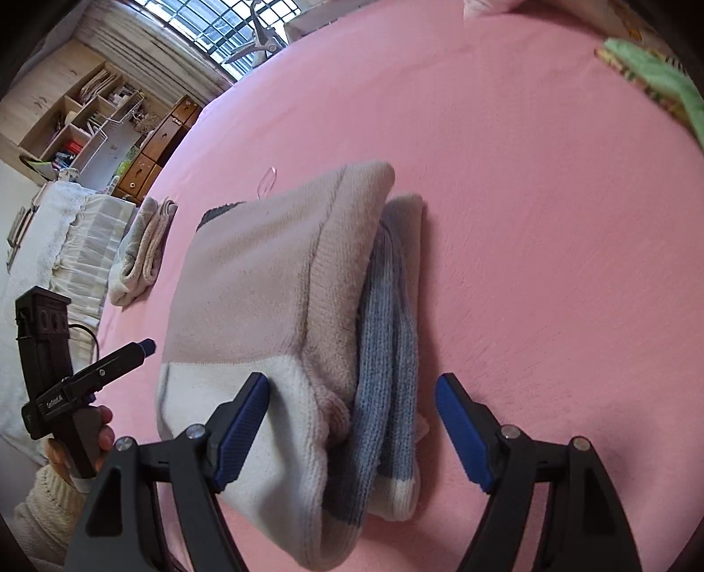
- the spot at pixel <231, 174> camera range: 39.8 cm
- distance between the spot at pixel <282, 525> and the spot at pixel <188, 291>: 18.7 cm
- distance the spot at pixel <492, 457> to the spot at pixel <317, 149>: 32.3 cm
- the spot at pixel <356, 312> vs the spot at pixel <492, 457> farther: the spot at pixel <356, 312>
